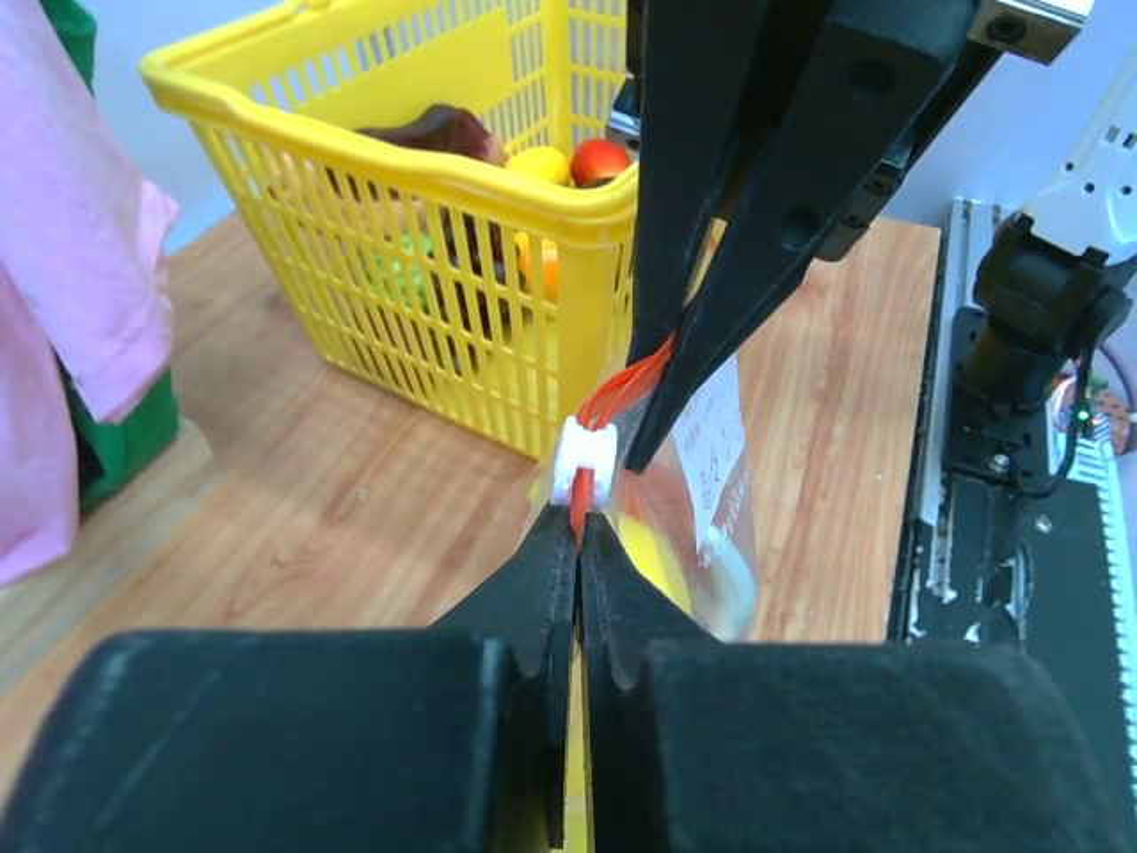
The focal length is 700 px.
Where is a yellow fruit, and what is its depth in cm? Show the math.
Position in the image: (542, 160)
Opposite edges: (517, 154), (570, 170)
Apparent span = √((570 − 517)² + (170 − 154)²) = 55 px
Physical span ≈ 5.7 cm
Distance from the camera = focal length × physical span ÷ apparent span = 700 × 5.7 ÷ 55 = 72.5 cm
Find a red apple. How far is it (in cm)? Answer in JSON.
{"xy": [597, 160], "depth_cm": 69.5}
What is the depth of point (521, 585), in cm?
9.6
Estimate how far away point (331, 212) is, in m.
0.41
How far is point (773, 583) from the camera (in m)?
0.44
